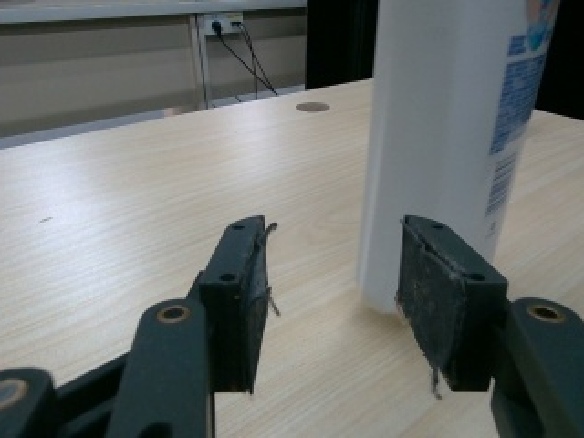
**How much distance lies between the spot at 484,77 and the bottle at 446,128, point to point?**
2.2cm

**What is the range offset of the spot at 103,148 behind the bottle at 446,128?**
28.0cm

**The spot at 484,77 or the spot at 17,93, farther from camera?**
the spot at 17,93

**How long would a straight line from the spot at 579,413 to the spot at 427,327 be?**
4.0cm

